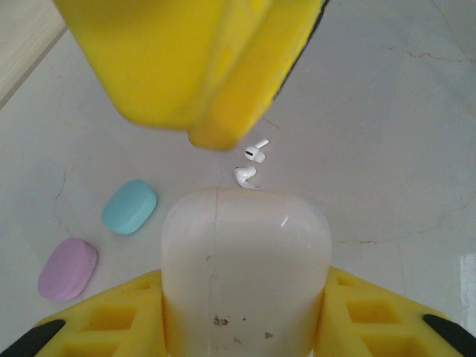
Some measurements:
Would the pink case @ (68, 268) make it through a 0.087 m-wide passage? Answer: yes
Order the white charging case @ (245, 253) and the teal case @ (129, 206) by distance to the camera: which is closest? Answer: the white charging case
